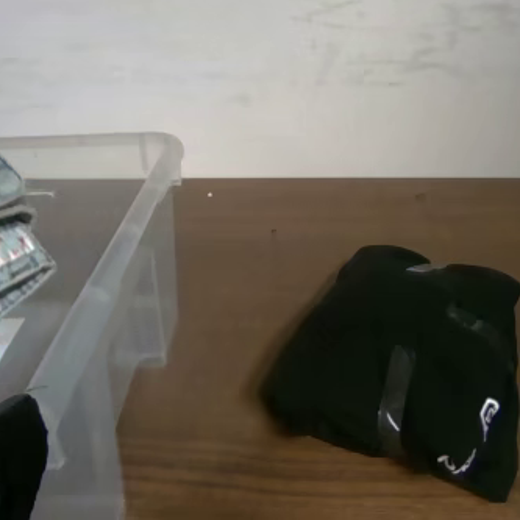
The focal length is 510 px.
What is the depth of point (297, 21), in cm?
54.6
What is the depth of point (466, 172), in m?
0.628
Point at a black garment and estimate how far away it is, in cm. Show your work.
Position in the image: (436, 311)
Edges: (303, 320), (518, 393)
Size in pixels = sqrt((518 - 303)^2 + (393 - 320)^2) = 227 px
True size: about 13.1 cm
Distance from the camera = focal length * true size / size in pixels = 510 * 13.1 / 227 = 29.4 cm
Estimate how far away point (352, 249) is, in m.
0.486
